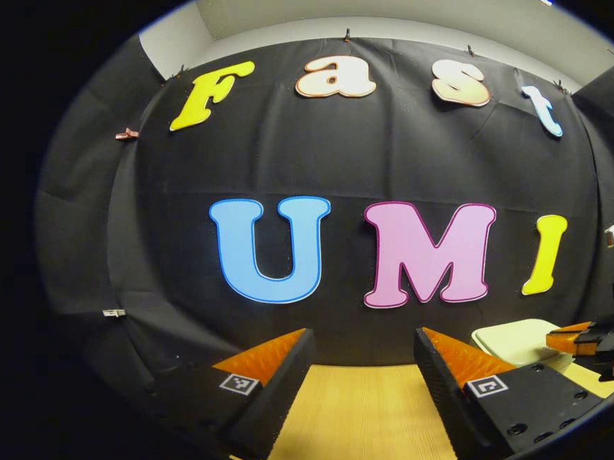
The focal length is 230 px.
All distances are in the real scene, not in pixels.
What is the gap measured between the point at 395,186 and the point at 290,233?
282mm

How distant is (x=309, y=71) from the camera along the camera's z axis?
54.0 centimetres

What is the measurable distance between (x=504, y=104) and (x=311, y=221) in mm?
693

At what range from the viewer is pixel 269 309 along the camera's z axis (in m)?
0.599

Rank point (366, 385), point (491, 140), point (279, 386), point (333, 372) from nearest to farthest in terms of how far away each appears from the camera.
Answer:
point (279, 386) < point (491, 140) < point (366, 385) < point (333, 372)

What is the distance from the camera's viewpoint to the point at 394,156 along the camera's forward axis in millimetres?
490

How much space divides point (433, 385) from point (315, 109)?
649 millimetres

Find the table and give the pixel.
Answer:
(362, 414)

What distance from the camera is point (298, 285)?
0.553 meters

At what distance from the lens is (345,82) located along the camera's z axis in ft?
1.673

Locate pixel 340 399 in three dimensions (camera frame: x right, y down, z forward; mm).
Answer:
(52, 541, 462)

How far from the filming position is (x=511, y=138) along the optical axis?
375 millimetres

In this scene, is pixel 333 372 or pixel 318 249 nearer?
pixel 318 249

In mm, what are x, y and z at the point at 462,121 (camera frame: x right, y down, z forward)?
(395, -345, 435)

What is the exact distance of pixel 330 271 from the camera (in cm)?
54.5

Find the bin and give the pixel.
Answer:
(516, 341)

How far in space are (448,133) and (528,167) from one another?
0.268 metres

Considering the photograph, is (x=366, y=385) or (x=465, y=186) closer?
(x=465, y=186)

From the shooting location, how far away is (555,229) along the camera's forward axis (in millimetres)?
352
